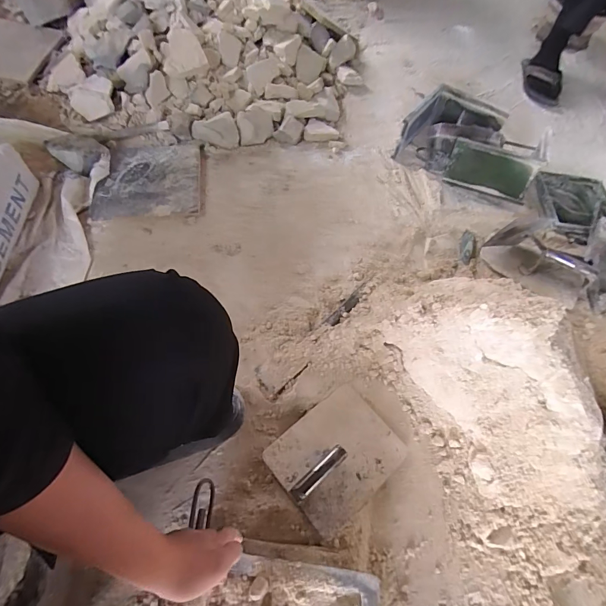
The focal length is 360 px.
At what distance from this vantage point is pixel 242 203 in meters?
0.871

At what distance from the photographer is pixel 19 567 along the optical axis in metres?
0.427

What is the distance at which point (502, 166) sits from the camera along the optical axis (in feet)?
2.805

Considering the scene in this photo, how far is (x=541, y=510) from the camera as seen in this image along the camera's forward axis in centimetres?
57.1

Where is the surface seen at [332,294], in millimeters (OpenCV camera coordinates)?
(62, -18, 758)

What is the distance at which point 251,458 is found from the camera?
61.0 cm

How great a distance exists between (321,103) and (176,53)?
405 millimetres

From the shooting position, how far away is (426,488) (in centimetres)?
61.1

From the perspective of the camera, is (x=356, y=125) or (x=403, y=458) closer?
(x=403, y=458)

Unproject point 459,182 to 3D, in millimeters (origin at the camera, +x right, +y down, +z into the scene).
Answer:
(407, -312, 931)

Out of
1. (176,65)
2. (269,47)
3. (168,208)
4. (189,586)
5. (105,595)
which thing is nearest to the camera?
(189,586)

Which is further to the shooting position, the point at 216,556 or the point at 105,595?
the point at 105,595

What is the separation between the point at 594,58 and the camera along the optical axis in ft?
4.388

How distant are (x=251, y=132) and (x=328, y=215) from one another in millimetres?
327

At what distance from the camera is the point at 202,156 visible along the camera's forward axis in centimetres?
94.3

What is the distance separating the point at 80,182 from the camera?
84.6cm

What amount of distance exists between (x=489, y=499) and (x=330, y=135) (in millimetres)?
921

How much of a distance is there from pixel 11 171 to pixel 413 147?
96.8 centimetres

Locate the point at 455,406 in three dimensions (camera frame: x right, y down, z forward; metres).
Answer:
(0.269, 0.181, 0.631)

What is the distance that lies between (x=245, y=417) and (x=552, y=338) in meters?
0.521

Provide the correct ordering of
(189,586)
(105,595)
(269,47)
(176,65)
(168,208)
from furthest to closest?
(269,47) → (176,65) → (168,208) → (105,595) → (189,586)

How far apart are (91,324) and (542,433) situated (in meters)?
0.638

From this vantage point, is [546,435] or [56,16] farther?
[56,16]
